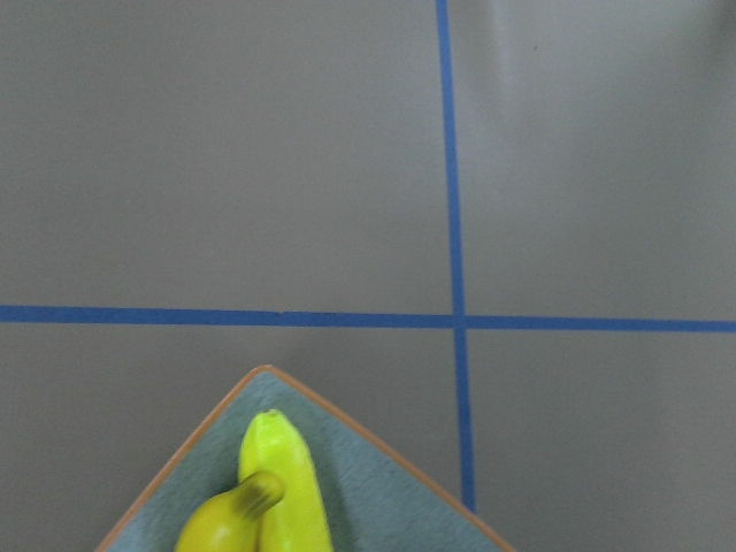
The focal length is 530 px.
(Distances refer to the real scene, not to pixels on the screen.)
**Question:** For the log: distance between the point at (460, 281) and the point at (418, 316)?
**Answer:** about 4.9 cm

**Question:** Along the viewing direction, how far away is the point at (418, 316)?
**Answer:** about 40.9 cm

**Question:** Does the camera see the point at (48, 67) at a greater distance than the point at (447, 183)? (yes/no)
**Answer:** no

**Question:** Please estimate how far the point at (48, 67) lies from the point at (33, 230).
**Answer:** about 12.0 cm

